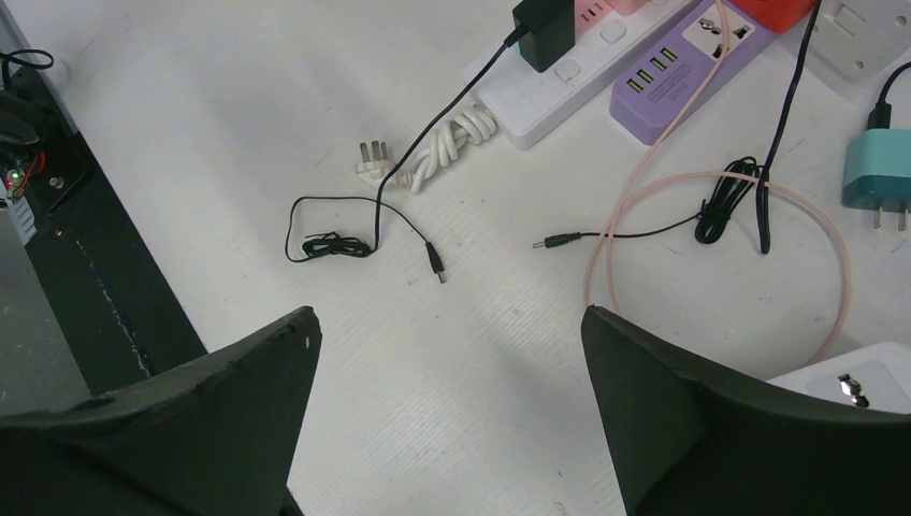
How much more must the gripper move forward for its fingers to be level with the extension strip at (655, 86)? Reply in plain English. 21.2 cm in the pointing direction.
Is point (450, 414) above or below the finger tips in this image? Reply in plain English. In the image, point (450, 414) is below the finger tips.
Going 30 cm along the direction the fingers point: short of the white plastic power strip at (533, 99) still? no
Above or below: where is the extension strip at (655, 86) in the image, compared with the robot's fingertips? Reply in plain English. In the image, the extension strip at (655, 86) is above the robot's fingertips.
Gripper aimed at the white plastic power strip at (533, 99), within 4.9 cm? no
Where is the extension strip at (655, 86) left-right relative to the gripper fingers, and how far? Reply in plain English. Approximately 14.2 cm to the right.
